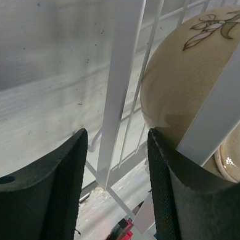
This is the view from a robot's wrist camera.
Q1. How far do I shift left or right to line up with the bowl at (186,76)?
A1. 37 mm to the right

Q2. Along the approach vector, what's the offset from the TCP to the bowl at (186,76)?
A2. 10 mm

